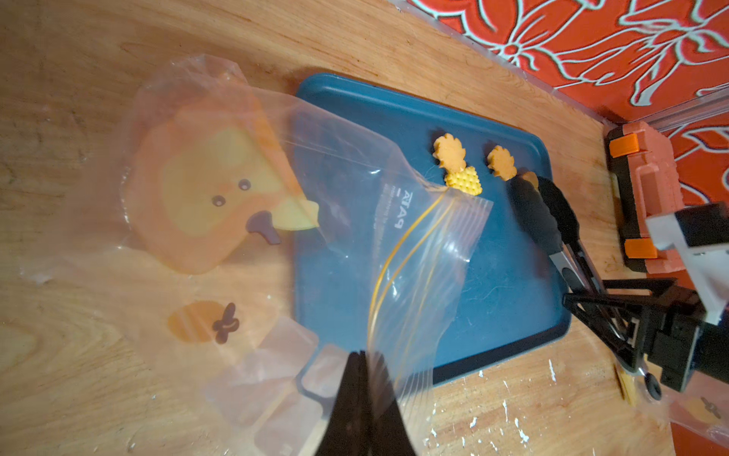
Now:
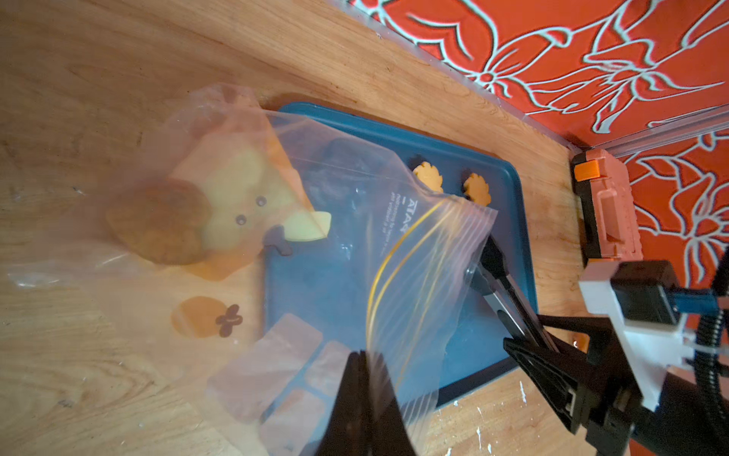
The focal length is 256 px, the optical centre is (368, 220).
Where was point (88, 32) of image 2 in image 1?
[136, 14]
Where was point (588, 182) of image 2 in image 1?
[625, 158]
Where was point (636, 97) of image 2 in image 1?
[681, 61]
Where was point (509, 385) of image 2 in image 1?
[537, 362]
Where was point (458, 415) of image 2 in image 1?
[484, 387]
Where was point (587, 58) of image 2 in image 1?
[623, 20]
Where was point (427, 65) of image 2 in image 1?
[448, 38]
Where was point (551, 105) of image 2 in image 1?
[583, 76]
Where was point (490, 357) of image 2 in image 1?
[517, 331]
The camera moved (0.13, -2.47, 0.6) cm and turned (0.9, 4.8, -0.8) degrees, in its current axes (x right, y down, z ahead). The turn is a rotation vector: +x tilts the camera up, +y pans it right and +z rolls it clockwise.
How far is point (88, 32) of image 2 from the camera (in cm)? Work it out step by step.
In image 1: (136, 14)
Lens distortion: small, but non-square pixels can throw off triangulation
Depth by eye ≈ 16.3 cm
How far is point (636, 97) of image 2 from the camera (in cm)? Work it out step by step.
In image 1: (681, 61)
Lens distortion: small, but non-square pixels can throw off triangulation
Depth by eye ≈ 47.5 cm
